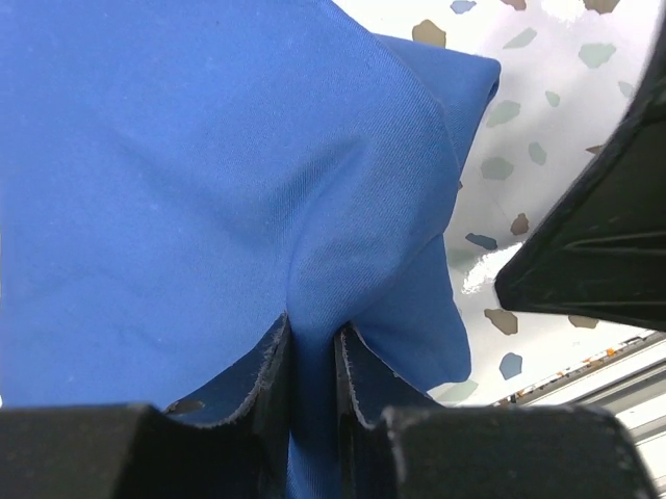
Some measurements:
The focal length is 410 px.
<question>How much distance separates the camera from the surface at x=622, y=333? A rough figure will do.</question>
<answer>The depth is 0.20m.</answer>
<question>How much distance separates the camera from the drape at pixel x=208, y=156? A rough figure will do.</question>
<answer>The depth is 0.19m.</answer>
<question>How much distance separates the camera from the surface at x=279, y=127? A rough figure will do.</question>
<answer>The depth is 0.17m.</answer>
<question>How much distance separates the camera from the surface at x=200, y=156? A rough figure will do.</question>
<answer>The depth is 0.19m.</answer>
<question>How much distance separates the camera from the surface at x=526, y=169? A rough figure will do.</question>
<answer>The depth is 0.20m.</answer>
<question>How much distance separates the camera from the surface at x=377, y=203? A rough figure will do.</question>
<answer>The depth is 0.13m.</answer>
